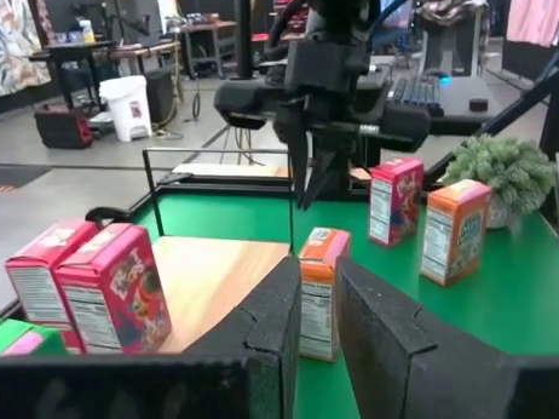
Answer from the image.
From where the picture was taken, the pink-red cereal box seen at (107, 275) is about 30.7 cm away.
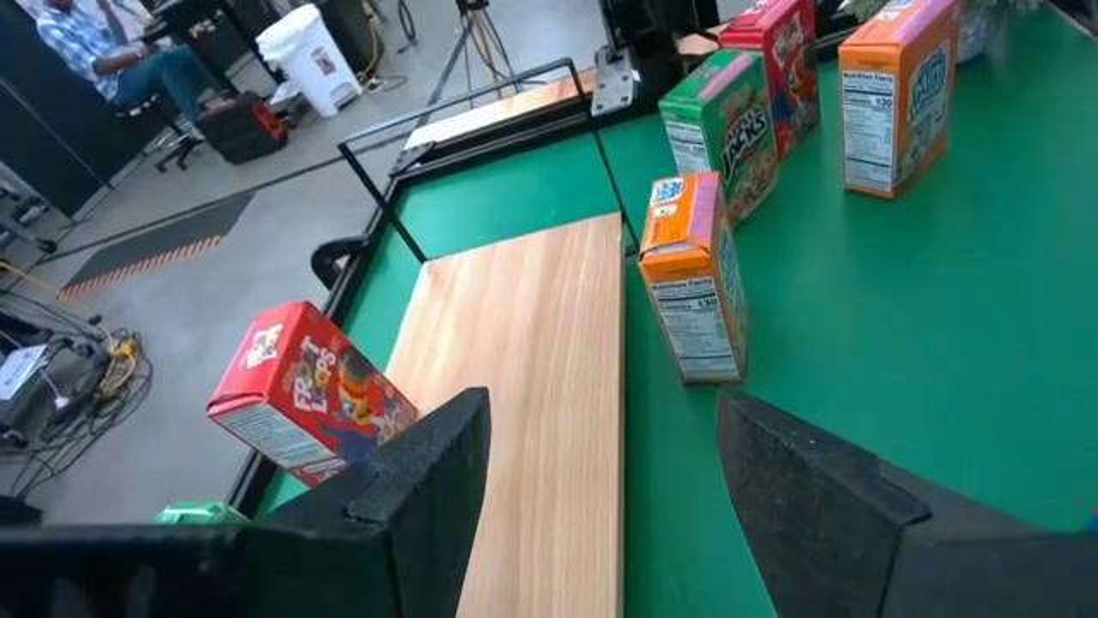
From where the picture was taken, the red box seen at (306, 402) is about 30.3 cm away.
